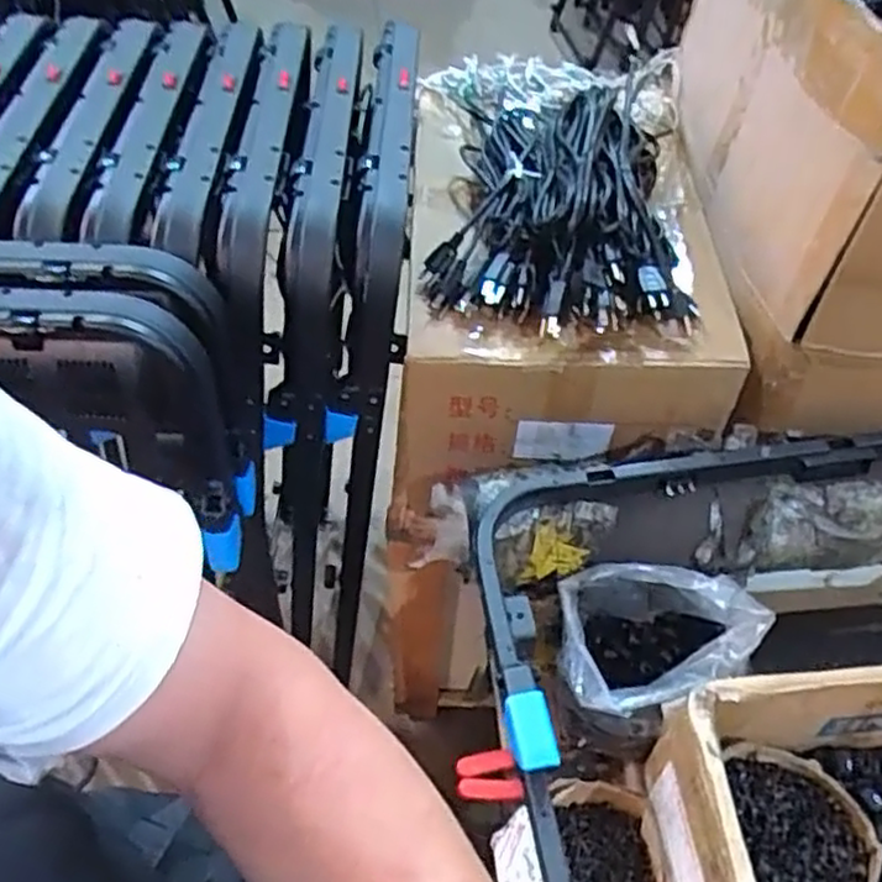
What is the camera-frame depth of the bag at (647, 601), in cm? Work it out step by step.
Opposite edges: (562, 620), (775, 620)
Real size parallel to the image plane ≈ 20.5 cm
Apparent size = 775 - 562 = 213 px
Focal length ≈ 830 px
Distance from the camera = focal length · real size / apparent size = 830 · 20.5 / 213 = 79.9 cm
